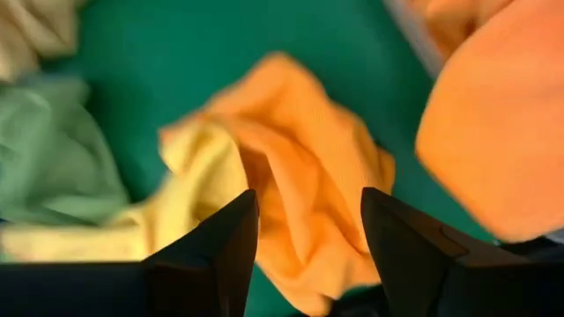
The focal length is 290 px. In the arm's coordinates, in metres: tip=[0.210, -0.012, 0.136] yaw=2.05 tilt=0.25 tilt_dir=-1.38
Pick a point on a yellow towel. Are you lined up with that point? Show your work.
Yellow towel: at (190, 176)
Where the gripper would land: (330, 144)
Error right in the picture ≈ -0.097 m
Error up in the picture ≈ -0.023 m
Picture right, in the arm's axes = (cos(yaw), sin(yaw)) = (cos(2.05), sin(2.05)) = (-0.461, 0.887)
Picture up, in the arm's axes = (-sin(yaw), cos(yaw)) = (-0.887, -0.461)
Move = error right * picture right + error up * picture up = -0.097 * (-0.461, 0.887) + (-0.023) * (-0.887, -0.461) = (0.065, -0.075) m
Target = tip + move = (0.210, -0.012) + (0.065, -0.075) = (0.275, -0.087) m
Length of the move = sqrt(0.065^2 + (-0.075)^2) = 0.099 m
Lined up (within 0.02 m)? 0.099 >= 0.02, so no
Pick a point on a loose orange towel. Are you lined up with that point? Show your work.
Loose orange towel: at (303, 180)
Where the gripper would land: (330, 144)
Error right in the picture ≈ -0.018 m
Error up in the picture ≈ -0.026 m
Picture right, in the arm's axes = (cos(yaw), sin(yaw)) = (cos(2.05), sin(2.05)) = (-0.461, 0.887)
Picture up, in the arm's axes = (-sin(yaw), cos(yaw)) = (-0.887, -0.461)
Move = error right * picture right + error up * picture up = -0.018 * (-0.461, 0.887) + (-0.026) * (-0.887, -0.461) = (0.031, -0.004) m
Target = tip + move = (0.210, -0.012) + (0.031, -0.004) = (0.241, -0.016) m
Length of the move = sqrt(0.031^2 + (-0.004)^2) = 0.031 m
Lined up (within 0.02 m)? 0.031 >= 0.02, so no
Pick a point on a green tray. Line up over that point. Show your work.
Green tray: at (176, 61)
Where the gripper would land: (330, 144)
Error right in the picture ≈ -0.140 m
Error up in the picture ≈ 0.058 m
Picture right, in the arm's axes = (cos(yaw), sin(yaw)) = (cos(2.05), sin(2.05)) = (-0.461, 0.887)
Picture up, in the arm's axes = (-sin(yaw), cos(yaw)) = (-0.887, -0.461)
Move = error right * picture right + error up * picture up = -0.140 * (-0.461, 0.887) + 0.058 * (-0.887, -0.461) = (0.013, -0.151) m
Target = tip + move = (0.210, -0.012) + (0.013, -0.151) = (0.223, -0.163) m
Length of the move = sqrt(0.013^2 + (-0.151)^2) = 0.152 m
Already lined up (within 0.02 m)? 0.152 >= 0.02, so no
